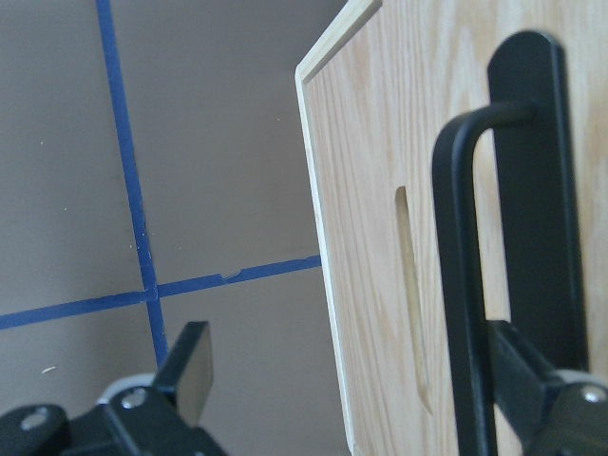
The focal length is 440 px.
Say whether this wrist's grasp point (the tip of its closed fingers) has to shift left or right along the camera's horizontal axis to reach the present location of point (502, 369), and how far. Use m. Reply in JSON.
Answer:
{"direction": "right", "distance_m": 0.043}

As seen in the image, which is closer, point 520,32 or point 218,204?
point 520,32

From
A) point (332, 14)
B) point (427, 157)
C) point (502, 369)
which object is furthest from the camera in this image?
point (332, 14)

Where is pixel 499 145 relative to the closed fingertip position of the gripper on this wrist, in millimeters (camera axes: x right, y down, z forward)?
(56, -68, 2)

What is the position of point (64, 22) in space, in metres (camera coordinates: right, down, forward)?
(-0.176, -0.145, 0.315)

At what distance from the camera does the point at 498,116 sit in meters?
0.140

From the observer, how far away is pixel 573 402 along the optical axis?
0.321ft

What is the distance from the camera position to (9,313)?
31.2 centimetres

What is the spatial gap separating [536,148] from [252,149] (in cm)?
24.4

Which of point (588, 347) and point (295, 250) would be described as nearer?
point (588, 347)

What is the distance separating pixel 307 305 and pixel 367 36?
8.56 inches

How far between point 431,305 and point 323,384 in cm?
19.2

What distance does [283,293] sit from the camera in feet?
1.202

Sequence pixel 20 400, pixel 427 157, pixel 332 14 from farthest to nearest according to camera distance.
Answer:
pixel 332 14 → pixel 20 400 → pixel 427 157

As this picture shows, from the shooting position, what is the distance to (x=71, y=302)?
1.060ft

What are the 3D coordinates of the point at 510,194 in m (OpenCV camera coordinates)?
(0.071, -0.012, 0.159)

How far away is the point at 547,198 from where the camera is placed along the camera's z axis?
0.474 feet

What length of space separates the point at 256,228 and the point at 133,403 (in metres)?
0.264

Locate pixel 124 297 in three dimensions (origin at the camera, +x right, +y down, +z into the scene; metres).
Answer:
(-0.140, 0.053, 0.333)

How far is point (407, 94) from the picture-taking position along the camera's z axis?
21.2cm

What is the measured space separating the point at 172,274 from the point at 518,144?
0.268 m

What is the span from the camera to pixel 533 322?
0.159m

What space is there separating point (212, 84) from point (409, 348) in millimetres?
242

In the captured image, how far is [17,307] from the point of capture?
1.028 feet

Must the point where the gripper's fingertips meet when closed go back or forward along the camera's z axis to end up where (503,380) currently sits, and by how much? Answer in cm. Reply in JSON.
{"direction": "back", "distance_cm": 3.4}

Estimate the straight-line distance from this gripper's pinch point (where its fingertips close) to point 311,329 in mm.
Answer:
221

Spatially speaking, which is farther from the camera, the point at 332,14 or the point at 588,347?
the point at 332,14
